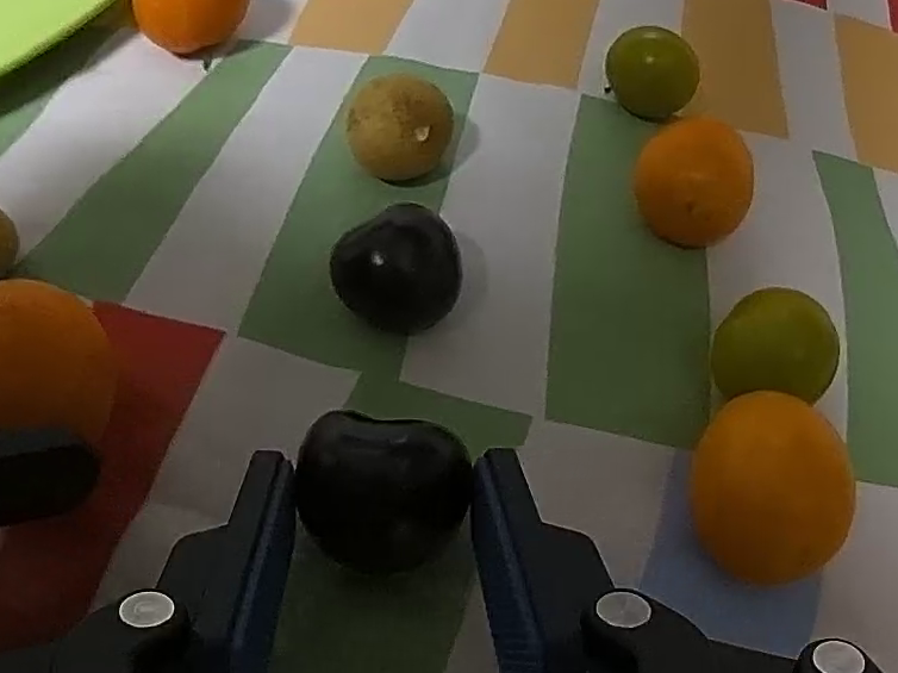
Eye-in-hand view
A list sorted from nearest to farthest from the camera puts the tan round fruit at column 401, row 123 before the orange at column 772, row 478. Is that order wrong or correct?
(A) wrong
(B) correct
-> A
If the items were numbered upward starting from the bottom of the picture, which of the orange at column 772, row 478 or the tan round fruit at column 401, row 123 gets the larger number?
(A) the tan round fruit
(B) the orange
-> A
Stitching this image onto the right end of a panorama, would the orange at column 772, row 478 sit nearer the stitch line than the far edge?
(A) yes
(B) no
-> B
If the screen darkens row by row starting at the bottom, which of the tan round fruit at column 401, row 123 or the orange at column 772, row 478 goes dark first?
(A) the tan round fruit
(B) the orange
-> B
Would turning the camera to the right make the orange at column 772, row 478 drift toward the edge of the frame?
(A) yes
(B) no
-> B
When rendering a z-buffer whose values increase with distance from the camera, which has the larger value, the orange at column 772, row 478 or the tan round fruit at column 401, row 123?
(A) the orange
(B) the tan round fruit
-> B
